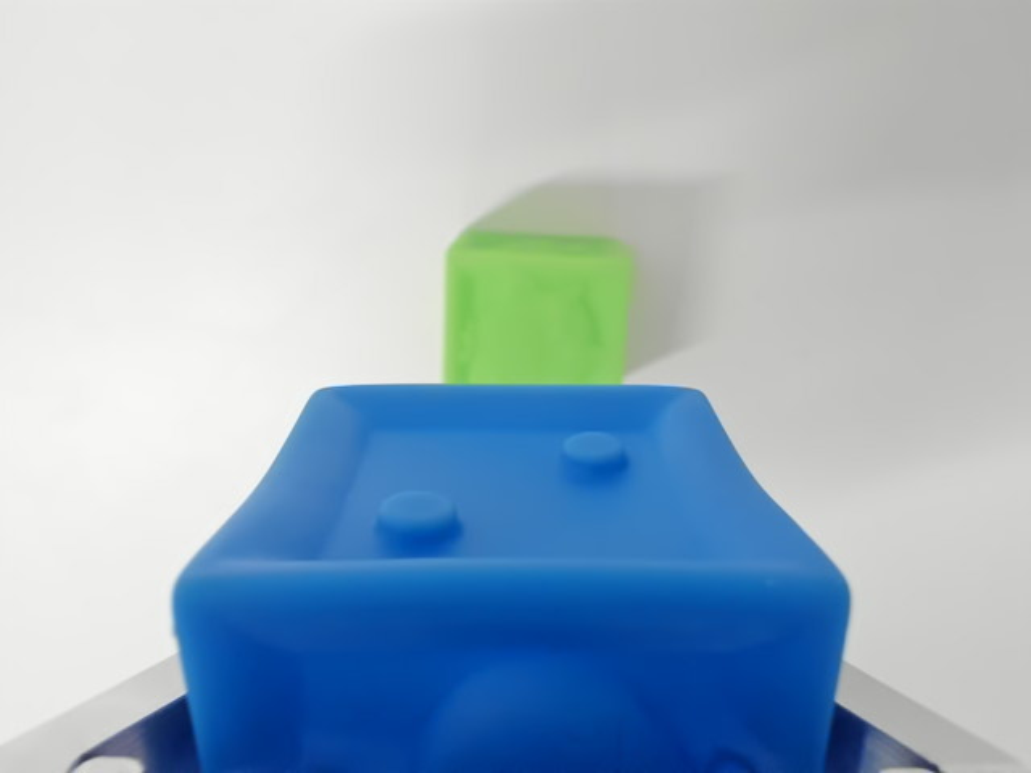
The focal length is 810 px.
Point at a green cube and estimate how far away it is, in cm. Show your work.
Position in the image: (538, 305)
Endpoints: (446, 306), (626, 310)
Size in the image = sqrt((626 - 446)**2 + (310 - 306)**2) = 180 px
Physical size ~ 5.2 cm
Depth = focal length * physical size / size in the image = 810 * 5.2 / 180 = 23.4 cm
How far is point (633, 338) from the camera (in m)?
0.291
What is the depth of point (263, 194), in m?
0.277
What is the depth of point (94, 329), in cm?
29.2
